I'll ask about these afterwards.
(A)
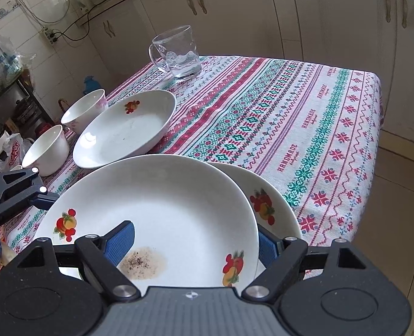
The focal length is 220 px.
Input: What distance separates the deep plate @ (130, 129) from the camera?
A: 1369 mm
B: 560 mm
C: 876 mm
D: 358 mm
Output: D
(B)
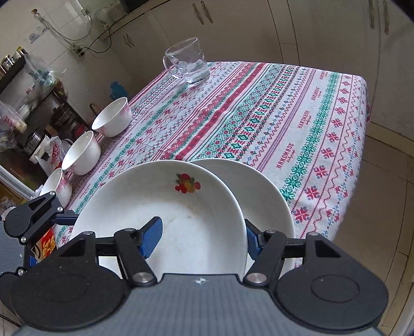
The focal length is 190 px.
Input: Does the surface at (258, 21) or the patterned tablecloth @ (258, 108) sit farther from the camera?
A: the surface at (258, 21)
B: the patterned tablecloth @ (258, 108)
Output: A
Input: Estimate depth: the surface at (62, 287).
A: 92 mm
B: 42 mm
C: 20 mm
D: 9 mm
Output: B
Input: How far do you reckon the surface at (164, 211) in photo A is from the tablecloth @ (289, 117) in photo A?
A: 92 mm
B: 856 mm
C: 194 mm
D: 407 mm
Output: C
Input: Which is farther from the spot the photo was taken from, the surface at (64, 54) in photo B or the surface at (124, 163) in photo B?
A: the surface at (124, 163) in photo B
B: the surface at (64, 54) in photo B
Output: B
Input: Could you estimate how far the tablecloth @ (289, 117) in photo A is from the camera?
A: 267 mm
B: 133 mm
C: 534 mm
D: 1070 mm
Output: A
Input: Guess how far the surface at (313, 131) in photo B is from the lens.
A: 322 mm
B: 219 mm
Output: B
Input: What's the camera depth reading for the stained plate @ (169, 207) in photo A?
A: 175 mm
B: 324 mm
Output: A
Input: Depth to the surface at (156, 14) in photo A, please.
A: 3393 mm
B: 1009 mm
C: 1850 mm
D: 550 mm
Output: B
